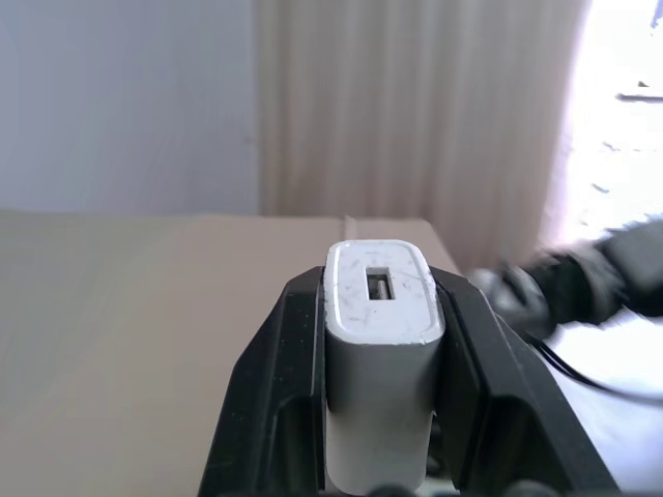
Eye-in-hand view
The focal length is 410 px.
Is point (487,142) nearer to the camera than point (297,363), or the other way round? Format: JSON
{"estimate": "point (297,363)"}
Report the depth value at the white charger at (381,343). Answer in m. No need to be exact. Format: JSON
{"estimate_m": 0.07}
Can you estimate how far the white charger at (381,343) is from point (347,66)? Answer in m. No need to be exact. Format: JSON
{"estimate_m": 1.19}
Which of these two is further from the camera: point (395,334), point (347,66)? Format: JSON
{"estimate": "point (347,66)"}
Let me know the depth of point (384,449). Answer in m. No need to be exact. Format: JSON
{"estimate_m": 0.08}
